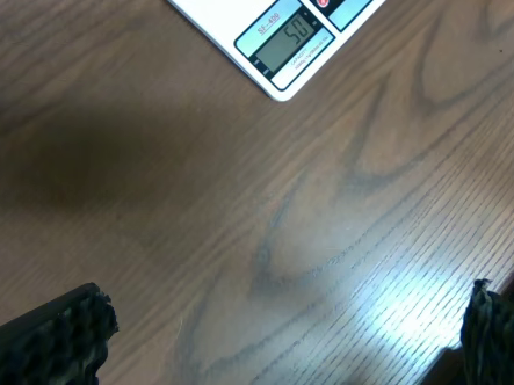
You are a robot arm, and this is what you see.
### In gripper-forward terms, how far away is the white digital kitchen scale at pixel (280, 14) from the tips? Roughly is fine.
0.26 m.

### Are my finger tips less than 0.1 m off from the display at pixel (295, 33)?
No.

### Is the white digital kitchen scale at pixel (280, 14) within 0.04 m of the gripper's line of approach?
No.

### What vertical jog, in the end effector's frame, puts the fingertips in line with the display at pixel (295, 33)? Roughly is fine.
Up 0.04 m.

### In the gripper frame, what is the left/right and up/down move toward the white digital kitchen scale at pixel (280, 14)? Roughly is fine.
Left 0.01 m / up 0.06 m.

